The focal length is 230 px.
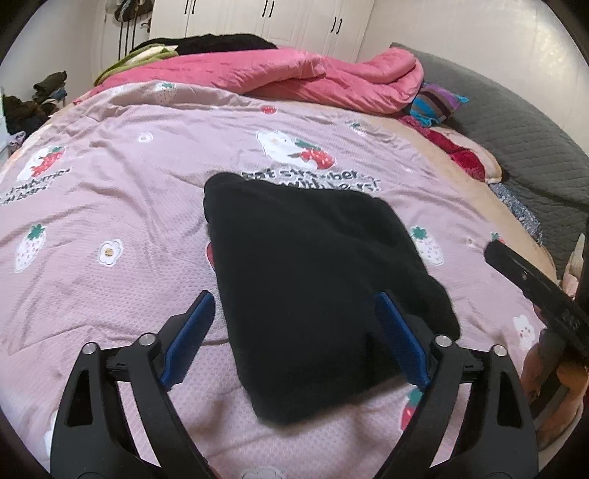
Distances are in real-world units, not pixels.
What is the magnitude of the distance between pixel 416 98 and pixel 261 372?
4.944 ft

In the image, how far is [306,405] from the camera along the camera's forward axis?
0.11m

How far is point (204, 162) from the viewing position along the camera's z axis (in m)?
0.33

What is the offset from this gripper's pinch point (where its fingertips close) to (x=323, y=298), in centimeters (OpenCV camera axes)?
(2.0, 0.9, 2.0)

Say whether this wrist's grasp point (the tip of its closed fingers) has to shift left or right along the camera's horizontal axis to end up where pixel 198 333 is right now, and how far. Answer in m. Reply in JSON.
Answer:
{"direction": "left", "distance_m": 0.041}

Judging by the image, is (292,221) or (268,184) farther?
(268,184)

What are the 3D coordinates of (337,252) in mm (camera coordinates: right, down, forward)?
(37, 15, 191)

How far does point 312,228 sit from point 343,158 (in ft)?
0.96

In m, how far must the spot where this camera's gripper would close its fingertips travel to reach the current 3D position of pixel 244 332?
0.04

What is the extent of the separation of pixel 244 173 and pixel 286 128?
231 mm

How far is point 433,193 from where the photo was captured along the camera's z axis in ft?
1.41

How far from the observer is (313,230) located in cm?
20.7

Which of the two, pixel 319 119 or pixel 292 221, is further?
pixel 319 119

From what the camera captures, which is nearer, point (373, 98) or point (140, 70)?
point (140, 70)

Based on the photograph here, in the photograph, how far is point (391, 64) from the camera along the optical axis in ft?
3.34

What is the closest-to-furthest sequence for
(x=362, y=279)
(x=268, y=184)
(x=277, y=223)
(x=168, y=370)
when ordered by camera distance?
(x=168, y=370) < (x=362, y=279) < (x=277, y=223) < (x=268, y=184)

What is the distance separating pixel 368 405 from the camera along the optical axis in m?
0.14

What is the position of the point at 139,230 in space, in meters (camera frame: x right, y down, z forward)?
(-0.176, -0.004, 0.216)

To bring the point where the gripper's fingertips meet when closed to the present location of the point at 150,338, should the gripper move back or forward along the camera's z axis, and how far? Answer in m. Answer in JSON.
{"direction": "back", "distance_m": 0.066}

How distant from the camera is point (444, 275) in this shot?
0.28 metres

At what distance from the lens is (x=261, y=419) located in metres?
0.12

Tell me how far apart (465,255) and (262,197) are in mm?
358

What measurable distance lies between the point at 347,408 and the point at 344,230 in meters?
0.17

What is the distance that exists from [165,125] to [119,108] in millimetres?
183

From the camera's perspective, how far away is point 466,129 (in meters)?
0.98

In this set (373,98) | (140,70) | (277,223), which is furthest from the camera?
(373,98)

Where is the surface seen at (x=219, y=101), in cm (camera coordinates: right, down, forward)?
(-20.9, -37.1, 53.1)
